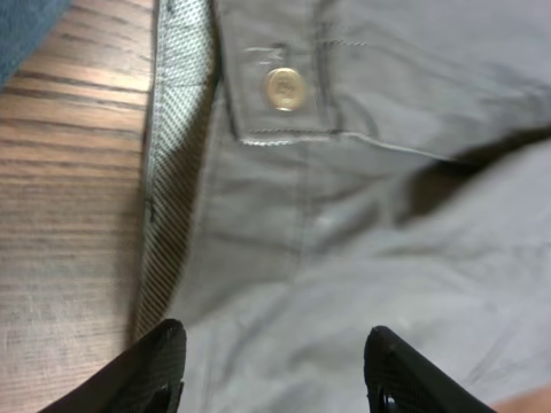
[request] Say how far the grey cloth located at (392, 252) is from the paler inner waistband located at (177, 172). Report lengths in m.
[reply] About 0.120 m
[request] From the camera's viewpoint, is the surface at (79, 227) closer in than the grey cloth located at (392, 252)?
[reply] Yes
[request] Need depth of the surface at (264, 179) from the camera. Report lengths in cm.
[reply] About 15.9 cm
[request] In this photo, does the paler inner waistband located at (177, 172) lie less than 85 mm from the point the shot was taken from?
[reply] No
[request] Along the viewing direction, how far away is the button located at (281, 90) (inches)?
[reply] About 5.9 in
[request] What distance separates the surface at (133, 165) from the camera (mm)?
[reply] About 137 mm
